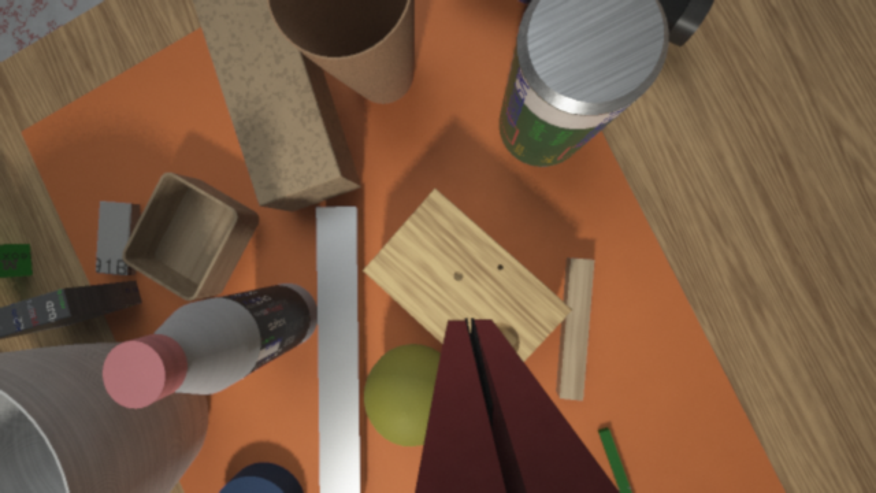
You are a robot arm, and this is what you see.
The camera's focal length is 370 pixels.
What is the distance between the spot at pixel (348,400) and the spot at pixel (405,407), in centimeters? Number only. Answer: 7.5
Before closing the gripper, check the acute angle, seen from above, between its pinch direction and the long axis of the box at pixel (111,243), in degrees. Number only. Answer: 85
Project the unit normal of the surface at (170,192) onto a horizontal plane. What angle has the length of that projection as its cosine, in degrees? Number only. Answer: 0
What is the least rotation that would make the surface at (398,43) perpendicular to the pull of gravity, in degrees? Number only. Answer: 83
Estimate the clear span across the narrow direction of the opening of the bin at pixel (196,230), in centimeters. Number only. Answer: 6.4
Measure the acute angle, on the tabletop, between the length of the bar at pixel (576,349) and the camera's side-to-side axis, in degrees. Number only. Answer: 86
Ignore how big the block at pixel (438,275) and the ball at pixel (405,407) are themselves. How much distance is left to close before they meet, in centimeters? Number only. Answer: 1.0
